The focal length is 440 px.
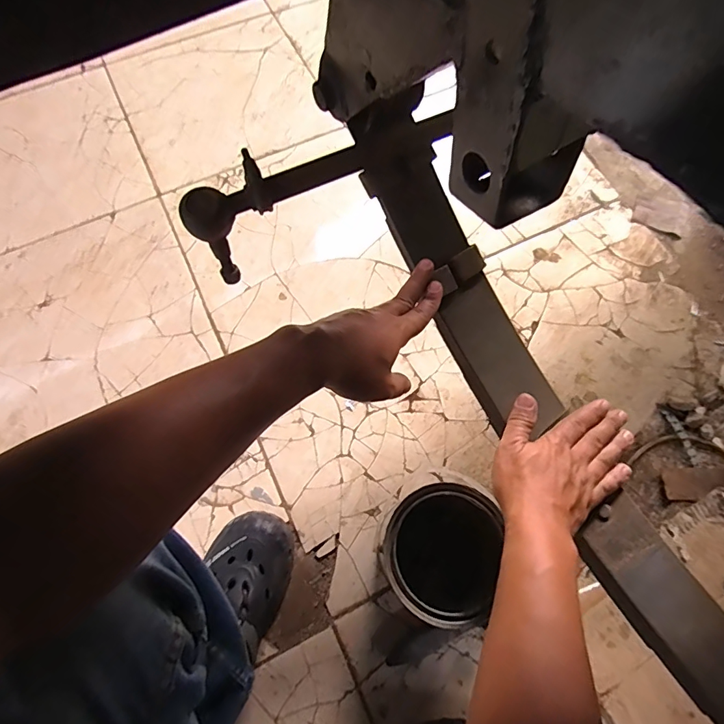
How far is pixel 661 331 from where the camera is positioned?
29.46 inches

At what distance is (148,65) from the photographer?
0.975 meters

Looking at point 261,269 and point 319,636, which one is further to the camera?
point 261,269

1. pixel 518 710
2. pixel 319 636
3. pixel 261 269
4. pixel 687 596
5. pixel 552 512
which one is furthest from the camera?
pixel 261 269

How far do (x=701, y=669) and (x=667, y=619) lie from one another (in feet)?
0.135

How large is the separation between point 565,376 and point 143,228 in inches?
31.71

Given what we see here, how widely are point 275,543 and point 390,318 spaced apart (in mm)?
387

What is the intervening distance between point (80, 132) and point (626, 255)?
1.112 m

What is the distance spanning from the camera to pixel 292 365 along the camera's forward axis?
0.288 meters

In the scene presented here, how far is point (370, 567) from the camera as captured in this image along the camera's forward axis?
2.054 feet

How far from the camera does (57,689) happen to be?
22.3 centimetres

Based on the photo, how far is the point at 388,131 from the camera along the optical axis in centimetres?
39.0

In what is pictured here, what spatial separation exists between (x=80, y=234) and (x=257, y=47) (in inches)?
23.02

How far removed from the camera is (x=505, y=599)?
31.2 centimetres

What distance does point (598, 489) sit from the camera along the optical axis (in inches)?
15.91

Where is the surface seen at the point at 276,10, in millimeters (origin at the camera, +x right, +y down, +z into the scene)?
(-201, -827, 1027)

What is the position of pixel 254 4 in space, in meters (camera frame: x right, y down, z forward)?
(-0.250, -0.831, 1.017)

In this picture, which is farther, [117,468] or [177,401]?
[177,401]

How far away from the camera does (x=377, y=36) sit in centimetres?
27.5

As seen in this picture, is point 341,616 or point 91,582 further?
point 341,616

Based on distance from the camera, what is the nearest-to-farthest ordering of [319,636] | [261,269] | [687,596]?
[687,596] → [319,636] → [261,269]

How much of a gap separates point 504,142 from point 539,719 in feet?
1.060

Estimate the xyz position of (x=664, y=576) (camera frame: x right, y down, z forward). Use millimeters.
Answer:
(272, 193, 393)
